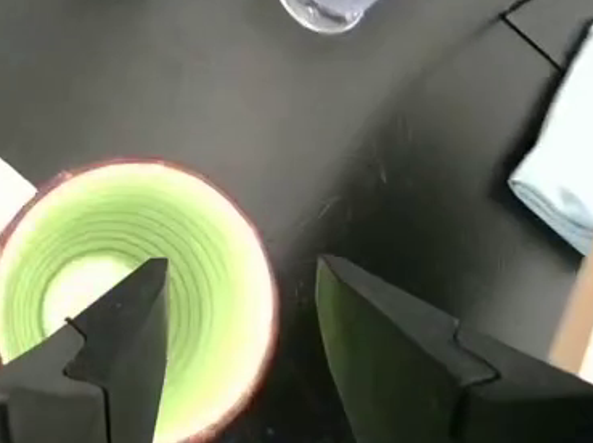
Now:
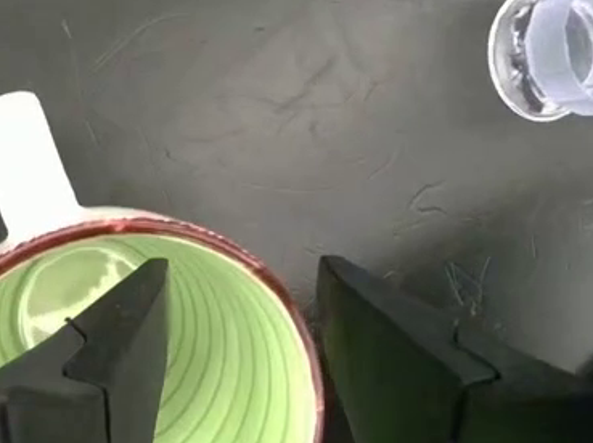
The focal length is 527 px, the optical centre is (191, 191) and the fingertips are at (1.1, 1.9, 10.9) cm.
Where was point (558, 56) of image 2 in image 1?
out of view
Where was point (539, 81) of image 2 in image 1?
[327, 4]
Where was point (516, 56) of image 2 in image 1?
out of view
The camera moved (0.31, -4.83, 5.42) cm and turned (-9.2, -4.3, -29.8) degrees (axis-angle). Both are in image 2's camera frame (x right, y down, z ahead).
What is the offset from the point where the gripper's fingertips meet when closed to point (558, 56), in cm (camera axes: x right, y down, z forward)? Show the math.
In image 1: out of view, so can't triangulate
Estimated depth ≈ 22.0 cm
Right of the camera ≈ 15.5 cm
Down from the camera ≈ -5.7 cm
Offset = (right, down, depth) - fingertips = (15.5, -5.7, 22.0) - (1.1, 1.9, 10.9) = (14.4, -7.6, 11.1) cm
Would the fingertips close on that exact spot? no
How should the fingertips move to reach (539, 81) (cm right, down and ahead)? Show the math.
In image 1: (327, 4)
Lens distortion: small
With the camera's turn undone = (327, 4) rotated by (9.2, 4.3, 29.8) degrees = (484, 14)
Disparity in y = 14 - 81 = -67 px
Pixels from centre = 14 - 191 = -177 px
Depth = (focal length × move down - pixels from centre × move ahead) / disparity = (527 × (-4.83) - (-177) × 5.42) / (-67) = (-2545.41 - (-959.34)) / (-67) = -1586.07 / (-67) = 23.7 cm
Right of the camera ≈ 15.8 cm
Down from the camera ≈ -5.0 cm
Offset = (right, down, depth) - fingertips = (15.8, -5.0, 23.7) - (1.1, 1.9, 10.9) = (14.7, -6.9, 12.8) cm
Would the fingertips close on that exact spot? no
